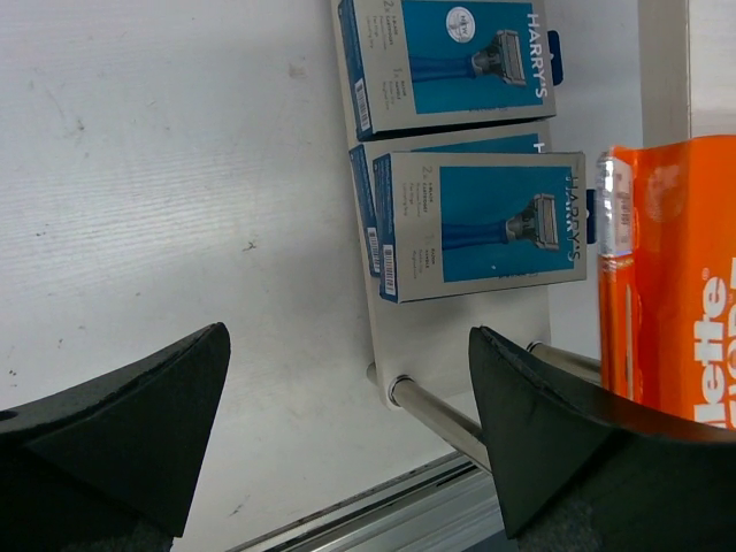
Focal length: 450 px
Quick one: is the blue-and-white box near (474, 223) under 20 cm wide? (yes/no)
Yes
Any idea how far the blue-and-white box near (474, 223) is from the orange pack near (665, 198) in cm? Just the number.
23.3
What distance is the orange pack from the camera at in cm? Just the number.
13.0
